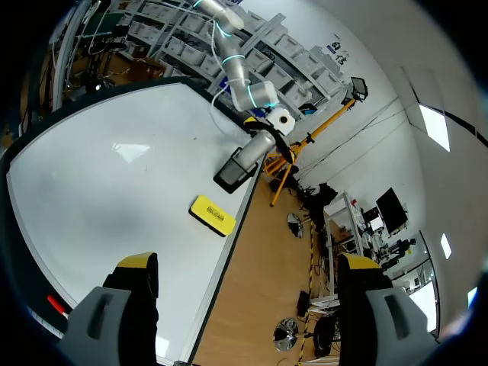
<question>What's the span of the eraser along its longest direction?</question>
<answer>11.4 cm.</answer>
